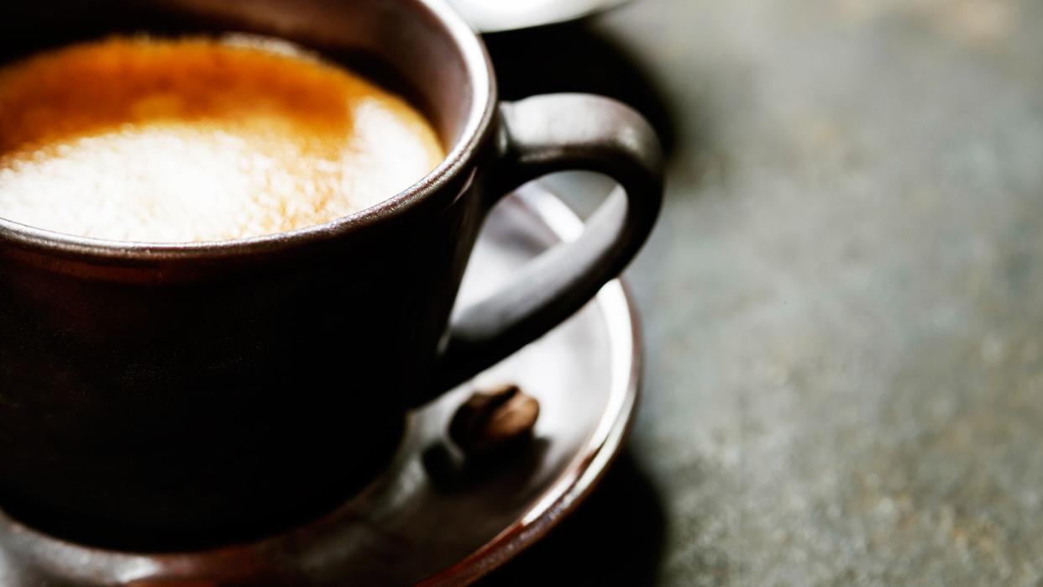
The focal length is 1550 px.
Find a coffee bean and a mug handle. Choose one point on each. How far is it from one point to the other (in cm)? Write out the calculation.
Coffee bean: at (494, 422), depth ≈ 16.9 cm
Mug handle: at (564, 263), depth ≈ 16.8 cm
Difference across the image ≈ 1.9 cm
Depth difference = 16.9 - 16.8 = 0.1 cm
Straight-line distance = √(difference across the image² + depth difference²) = √(1.9² + 0.1²) = 1.9 cm
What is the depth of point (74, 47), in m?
0.180
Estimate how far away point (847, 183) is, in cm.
23.3
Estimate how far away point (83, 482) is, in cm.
14.9
